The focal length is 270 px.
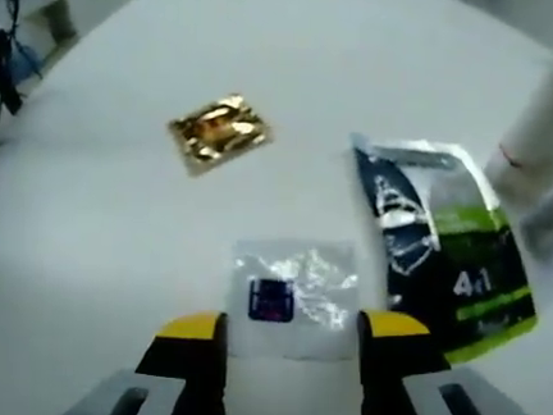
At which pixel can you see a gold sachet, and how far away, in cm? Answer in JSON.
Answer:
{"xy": [218, 133], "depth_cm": 19.1}

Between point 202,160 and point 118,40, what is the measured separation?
32.9 centimetres

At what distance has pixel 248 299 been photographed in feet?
0.432

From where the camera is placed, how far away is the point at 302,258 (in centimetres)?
14.3

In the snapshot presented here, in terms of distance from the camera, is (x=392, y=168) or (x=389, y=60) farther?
(x=389, y=60)

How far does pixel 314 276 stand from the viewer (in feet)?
0.452

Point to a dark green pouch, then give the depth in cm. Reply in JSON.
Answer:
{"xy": [443, 247], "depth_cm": 14.0}

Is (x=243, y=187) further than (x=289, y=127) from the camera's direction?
No

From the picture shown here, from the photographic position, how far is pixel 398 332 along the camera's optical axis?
0.082 m

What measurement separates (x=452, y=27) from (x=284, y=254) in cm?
58.9

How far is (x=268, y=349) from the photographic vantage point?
0.119 metres

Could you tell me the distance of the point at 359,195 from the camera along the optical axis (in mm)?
163

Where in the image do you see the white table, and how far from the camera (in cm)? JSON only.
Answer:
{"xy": [104, 203], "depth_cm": 16.1}

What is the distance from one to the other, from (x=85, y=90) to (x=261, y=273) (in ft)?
0.965

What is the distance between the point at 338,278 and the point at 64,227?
0.607 ft

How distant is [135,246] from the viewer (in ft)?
0.477

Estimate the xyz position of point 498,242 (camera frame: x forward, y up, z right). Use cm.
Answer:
(14.0, -2.6, 15.2)

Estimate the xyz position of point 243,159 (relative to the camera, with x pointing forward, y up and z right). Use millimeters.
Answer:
(178, 32, -22)

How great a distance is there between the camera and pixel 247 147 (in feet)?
0.604

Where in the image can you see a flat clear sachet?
(293, 295)

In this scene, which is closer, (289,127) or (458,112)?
(289,127)
